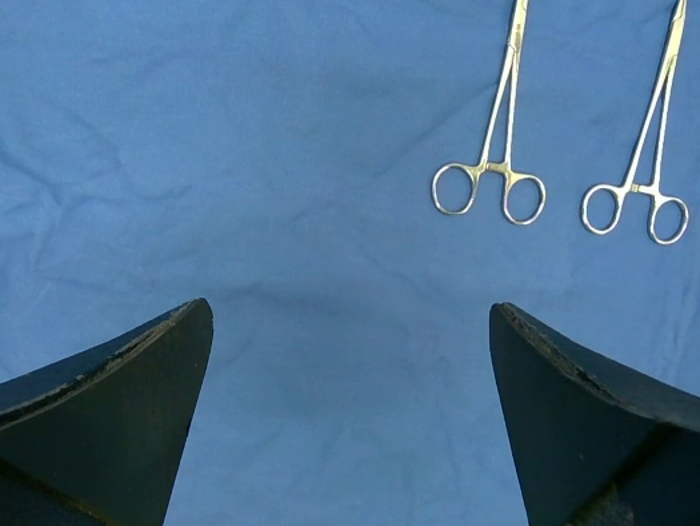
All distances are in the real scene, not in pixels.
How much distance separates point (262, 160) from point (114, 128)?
0.256 feet

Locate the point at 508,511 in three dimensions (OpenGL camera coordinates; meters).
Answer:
(0.105, -0.164, -0.344)

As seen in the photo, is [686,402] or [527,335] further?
[527,335]

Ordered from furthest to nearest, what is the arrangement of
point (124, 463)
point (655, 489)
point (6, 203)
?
point (6, 203) > point (124, 463) > point (655, 489)

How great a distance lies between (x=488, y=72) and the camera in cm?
30.0

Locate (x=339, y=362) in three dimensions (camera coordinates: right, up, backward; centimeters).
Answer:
(-0.6, -5.9, -31.3)

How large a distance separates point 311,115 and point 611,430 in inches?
9.73

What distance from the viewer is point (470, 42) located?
0.295 metres

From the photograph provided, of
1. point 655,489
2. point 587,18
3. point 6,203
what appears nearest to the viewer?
point 655,489

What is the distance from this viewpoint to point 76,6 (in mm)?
266

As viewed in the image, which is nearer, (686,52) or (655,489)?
(655,489)

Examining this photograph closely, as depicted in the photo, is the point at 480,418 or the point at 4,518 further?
the point at 480,418

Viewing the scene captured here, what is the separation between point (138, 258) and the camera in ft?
0.948

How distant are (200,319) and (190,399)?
0.069ft

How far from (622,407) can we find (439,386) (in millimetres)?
257

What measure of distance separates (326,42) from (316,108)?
0.036m

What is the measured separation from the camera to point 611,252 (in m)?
0.327

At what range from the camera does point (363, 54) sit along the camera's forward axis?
0.289 metres

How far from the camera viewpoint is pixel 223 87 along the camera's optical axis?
28.2 centimetres

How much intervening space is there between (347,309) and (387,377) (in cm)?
4.9

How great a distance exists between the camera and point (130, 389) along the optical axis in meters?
0.101

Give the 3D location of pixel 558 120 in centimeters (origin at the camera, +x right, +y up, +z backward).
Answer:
(12.6, 8.6, -30.9)

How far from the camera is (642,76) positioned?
313mm
